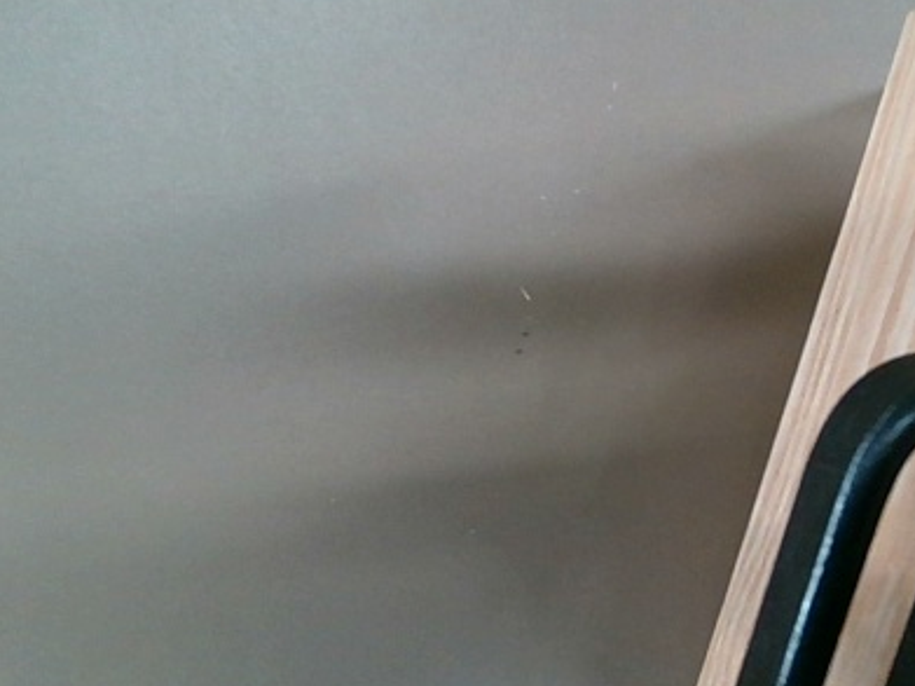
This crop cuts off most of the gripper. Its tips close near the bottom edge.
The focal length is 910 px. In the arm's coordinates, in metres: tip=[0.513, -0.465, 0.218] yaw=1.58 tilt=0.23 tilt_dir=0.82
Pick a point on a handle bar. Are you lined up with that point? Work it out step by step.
Handle bar: pixel (815, 602)
Going straight down, the gripper lands at: (441, 345)
Gap right in the picture ~ 0.040 m
Gap up in the picture ~ 0.035 m (as if seen from straight overhead; perspective puts the point's pixel below the landing spot)
Picture right, in the arm's axes = (cos(yaw), sin(yaw)) = (cos(1.58), sin(1.58)) = (-0.009, 1.000)
Picture up, in the arm's axes = (-sin(yaw), cos(yaw)) = (-1.000, -0.009)
Move = gap right * picture right + gap up * picture up = 0.040 * (-0.009, 1.000) + 0.035 * (-1.000, -0.009) = (-0.035, 0.040) m
New position = tip + move = (0.513, -0.465) + (-0.035, 0.040) = (0.478, -0.425) m
Length of the move = sqrt((-0.035)**2 + 0.040**2) = 0.053 m
Lined up (within 0.02 m)? 0.053 >= 0.02, so no
